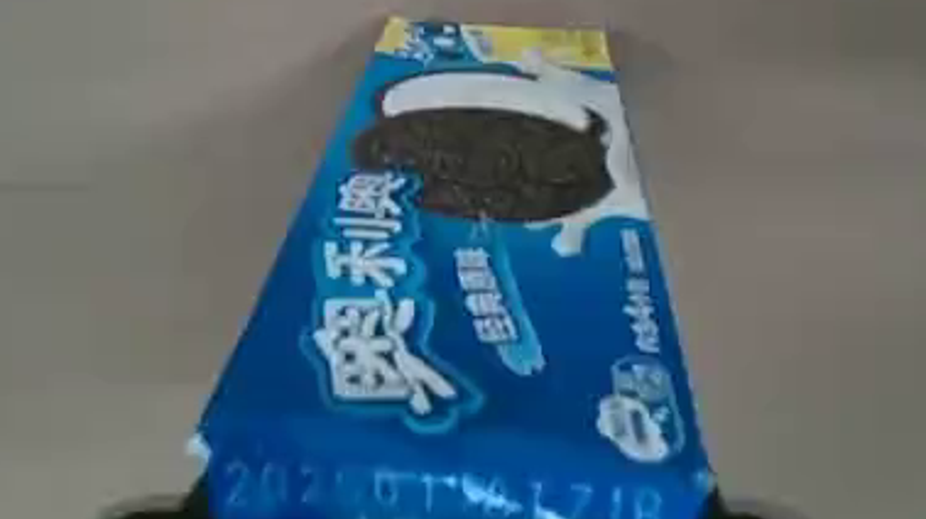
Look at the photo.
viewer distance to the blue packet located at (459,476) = 9.7 centimeters.
